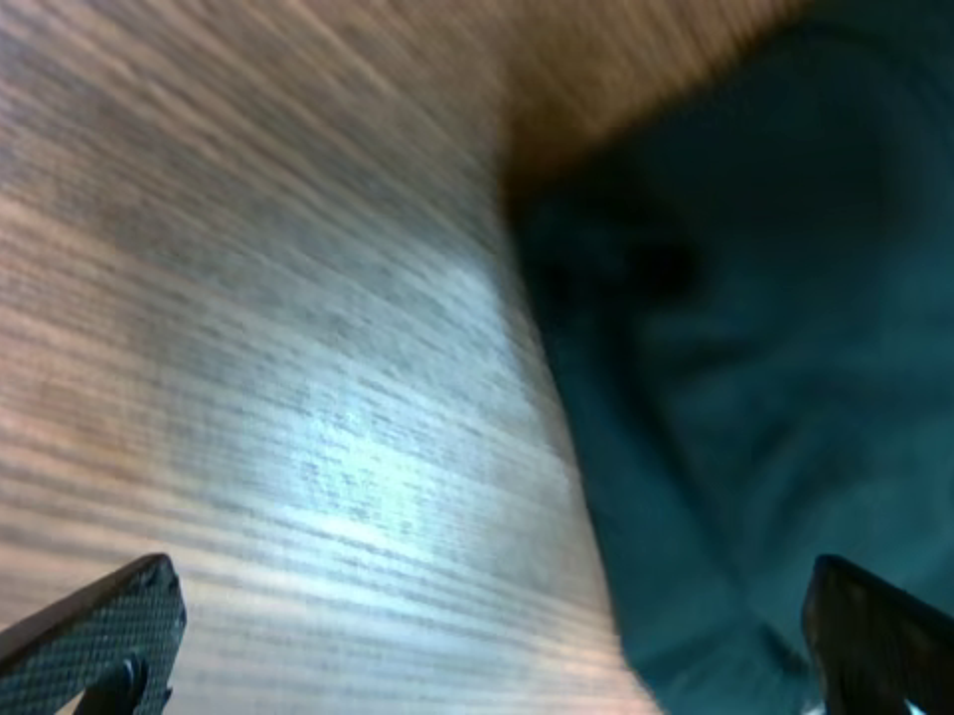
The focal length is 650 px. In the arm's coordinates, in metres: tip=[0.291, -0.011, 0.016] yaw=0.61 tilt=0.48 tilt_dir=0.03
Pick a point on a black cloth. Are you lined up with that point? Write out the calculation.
Black cloth: at (825, 267)
Where the gripper would land: (422, 433)
Error right in the picture ≈ 0.084 m
Error up in the picture ≈ 0.018 m
Picture right, in the arm's axes = (cos(yaw), sin(yaw)) = (cos(0.61), sin(0.61)) = (0.820, 0.573)
Picture up, in the arm's axes = (-sin(yaw), cos(yaw)) = (-0.573, 0.820)
Move = error right × picture right + error up × picture up = 0.084 × (0.820, 0.573) + 0.018 × (-0.573, 0.820) = (0.059, 0.063) m
New position = tip + move = (0.291, -0.011) + (0.059, 0.063) = (0.350, 0.052) m
Distance to move = √(0.059² + 0.063²) = 0.086 m
Lined up (within 0.02 m)? 0.086 ≥ 0.02, so no
